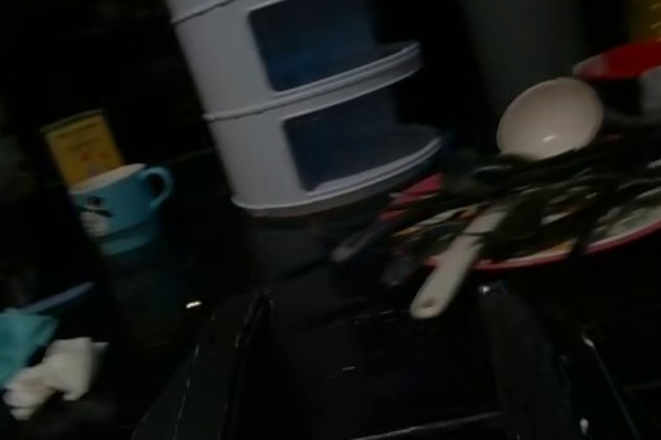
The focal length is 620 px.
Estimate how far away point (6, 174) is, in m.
0.672
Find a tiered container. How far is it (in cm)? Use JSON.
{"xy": [303, 95], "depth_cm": 56.8}
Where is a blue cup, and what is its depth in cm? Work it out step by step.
Pixel: (117, 202)
Opposite edges: (83, 224), (170, 191)
Size in pixels = √((170 − 83)² + (224 − 191)²) = 93 px
Real size ≈ 9.9 cm
Distance = focal length × real size / size in pixels = 620 × 9.9 / 93 = 66.0 cm
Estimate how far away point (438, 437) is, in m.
0.268
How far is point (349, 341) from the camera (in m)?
0.352
